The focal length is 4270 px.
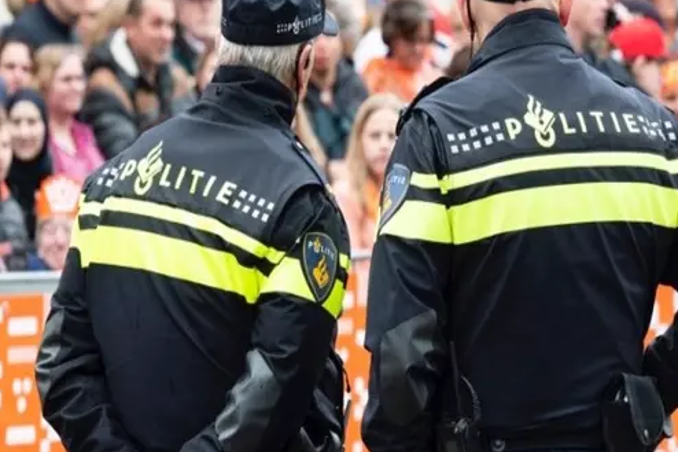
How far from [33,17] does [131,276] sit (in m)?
11.7

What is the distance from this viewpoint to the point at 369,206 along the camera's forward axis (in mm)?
16523

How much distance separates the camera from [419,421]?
8.79 metres

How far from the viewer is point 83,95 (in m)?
18.3

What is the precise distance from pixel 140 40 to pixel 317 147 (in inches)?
46.9

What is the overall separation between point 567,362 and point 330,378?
0.52m

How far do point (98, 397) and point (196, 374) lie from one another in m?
0.28

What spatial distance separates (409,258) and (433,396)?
0.31 meters

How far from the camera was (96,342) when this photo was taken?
29.2 feet

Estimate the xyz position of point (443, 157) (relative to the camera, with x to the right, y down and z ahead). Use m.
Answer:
(0.22, -0.14, 8.86)

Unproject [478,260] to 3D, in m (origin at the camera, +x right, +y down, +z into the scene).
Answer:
(0.29, 0.07, 8.84)

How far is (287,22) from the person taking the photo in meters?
8.89

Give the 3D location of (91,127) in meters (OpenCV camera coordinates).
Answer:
(-1.06, -0.42, 18.30)

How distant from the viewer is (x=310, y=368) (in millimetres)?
8610

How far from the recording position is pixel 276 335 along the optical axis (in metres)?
8.48

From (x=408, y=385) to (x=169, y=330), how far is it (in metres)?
0.50

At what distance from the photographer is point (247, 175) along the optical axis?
28.5 feet

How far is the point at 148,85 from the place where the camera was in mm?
18912
